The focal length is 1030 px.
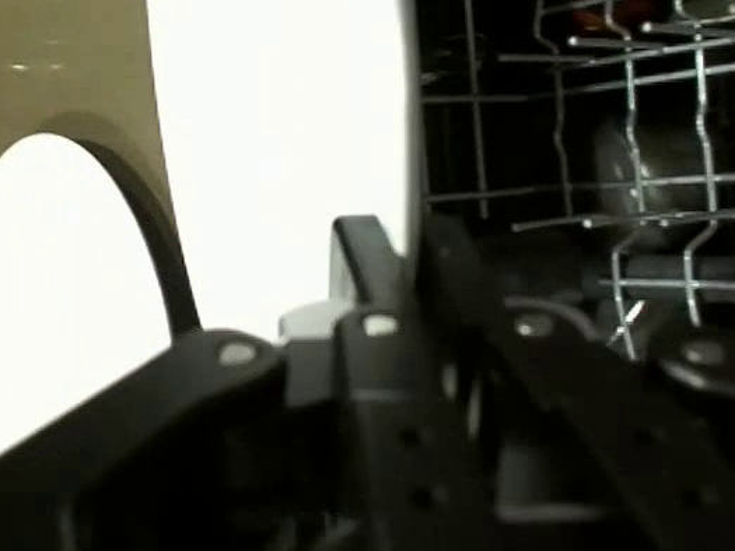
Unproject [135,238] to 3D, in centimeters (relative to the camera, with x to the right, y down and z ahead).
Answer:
(-9.0, -1.4, 38.9)

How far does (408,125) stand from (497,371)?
0.164ft

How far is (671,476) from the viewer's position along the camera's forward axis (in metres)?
0.10

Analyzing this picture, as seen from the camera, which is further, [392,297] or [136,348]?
[136,348]

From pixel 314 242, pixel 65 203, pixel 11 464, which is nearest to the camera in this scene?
pixel 11 464

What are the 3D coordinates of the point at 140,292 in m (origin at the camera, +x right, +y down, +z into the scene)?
(-0.088, 0.007, 0.390)

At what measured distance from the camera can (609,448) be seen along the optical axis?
10.3 centimetres

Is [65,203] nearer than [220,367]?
No

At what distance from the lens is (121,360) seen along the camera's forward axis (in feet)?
1.34

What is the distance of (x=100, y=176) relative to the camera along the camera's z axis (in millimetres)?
402

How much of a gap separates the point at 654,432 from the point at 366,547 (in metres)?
0.04

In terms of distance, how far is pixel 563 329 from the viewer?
0.14 metres

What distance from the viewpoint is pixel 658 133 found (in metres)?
0.62

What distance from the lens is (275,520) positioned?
12.7 cm

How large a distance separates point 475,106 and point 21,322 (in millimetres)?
295

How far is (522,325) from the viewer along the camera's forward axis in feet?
0.45

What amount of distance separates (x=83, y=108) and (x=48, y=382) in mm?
128

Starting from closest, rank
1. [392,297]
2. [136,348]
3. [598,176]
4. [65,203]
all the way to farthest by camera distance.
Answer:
[392,297] → [136,348] → [65,203] → [598,176]

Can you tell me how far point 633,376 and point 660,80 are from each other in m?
0.50

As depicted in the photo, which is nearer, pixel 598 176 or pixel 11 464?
pixel 11 464

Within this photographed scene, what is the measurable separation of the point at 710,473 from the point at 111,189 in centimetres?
33.0

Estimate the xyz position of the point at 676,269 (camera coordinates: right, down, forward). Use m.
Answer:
(0.169, -0.005, 0.603)

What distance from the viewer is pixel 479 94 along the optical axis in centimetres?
62.2
